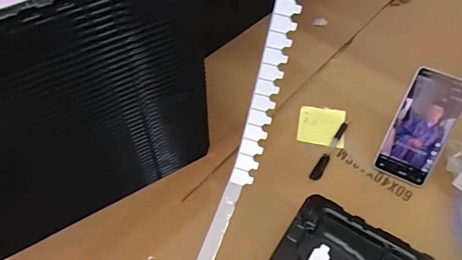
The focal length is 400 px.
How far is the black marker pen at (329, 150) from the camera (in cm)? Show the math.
Opposite edges: (349, 121), (312, 180)
Physical size across the line of sight ~ 10.9 cm
Size in pixels = sqrt((349 - 312)**2 + (180 - 121)**2) = 70 px
Depth = focal length * physical size / size in pixels = 400 * 10.9 / 70 = 62.3 cm
